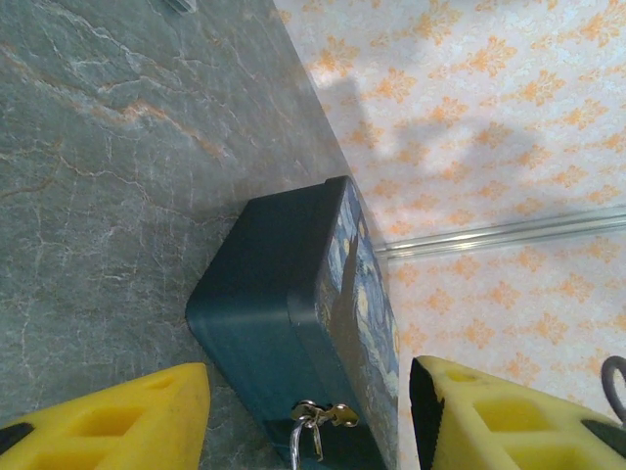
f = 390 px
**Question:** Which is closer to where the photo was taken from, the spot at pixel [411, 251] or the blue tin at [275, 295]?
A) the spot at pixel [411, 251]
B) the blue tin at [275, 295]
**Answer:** B) the blue tin at [275, 295]

